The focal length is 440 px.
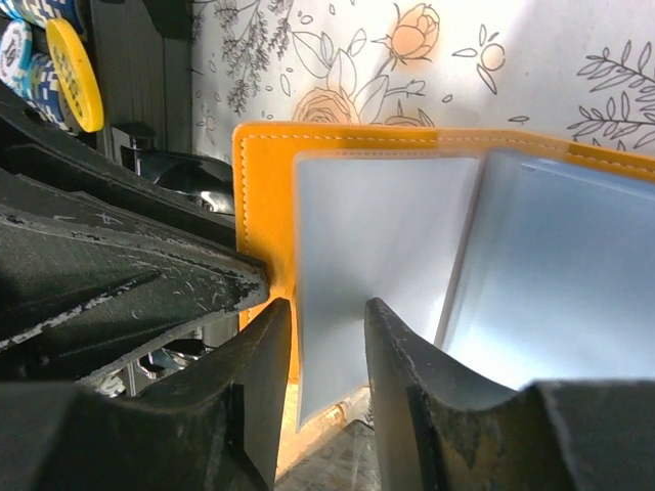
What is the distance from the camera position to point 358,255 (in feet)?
0.432

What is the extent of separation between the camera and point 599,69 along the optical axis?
4.61 inches

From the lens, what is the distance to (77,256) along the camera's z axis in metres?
0.117

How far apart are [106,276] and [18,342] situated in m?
0.027

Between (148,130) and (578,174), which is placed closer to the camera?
(578,174)

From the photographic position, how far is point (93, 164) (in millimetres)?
134

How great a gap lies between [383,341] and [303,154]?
52 mm

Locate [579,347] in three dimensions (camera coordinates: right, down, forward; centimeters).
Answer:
(7.3, 2.9, 12.6)

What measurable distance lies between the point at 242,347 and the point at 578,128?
0.357 feet

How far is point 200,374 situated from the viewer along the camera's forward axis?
3.19 inches

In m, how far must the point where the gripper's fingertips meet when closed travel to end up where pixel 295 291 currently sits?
0.022

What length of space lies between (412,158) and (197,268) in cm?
6.9

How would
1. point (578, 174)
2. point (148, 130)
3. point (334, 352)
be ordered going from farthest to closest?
point (148, 130), point (334, 352), point (578, 174)

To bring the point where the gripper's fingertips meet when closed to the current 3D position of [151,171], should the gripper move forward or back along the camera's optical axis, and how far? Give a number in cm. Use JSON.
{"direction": "forward", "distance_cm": 6.9}

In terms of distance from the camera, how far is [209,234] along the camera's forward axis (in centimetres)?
15.1

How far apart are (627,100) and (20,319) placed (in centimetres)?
17.1

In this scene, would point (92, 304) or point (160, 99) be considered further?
point (160, 99)

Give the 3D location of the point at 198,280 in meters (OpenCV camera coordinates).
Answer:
(-0.038, 0.010, 0.130)

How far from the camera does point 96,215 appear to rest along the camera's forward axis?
0.375ft

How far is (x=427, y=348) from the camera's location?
0.314ft

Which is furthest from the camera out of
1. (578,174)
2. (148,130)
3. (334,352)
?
(148,130)

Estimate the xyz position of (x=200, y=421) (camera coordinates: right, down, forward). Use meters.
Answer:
(-0.014, 0.020, 0.049)

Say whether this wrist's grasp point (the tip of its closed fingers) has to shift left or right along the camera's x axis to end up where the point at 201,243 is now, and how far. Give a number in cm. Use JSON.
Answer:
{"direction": "left", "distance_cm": 3.7}

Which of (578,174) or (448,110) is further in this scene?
(448,110)

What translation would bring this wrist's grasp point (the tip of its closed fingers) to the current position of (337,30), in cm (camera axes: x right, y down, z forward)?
(0.4, -10.3, 2.2)

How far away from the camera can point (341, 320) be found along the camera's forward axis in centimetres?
14.1

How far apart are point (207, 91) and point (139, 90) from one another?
0.036 meters
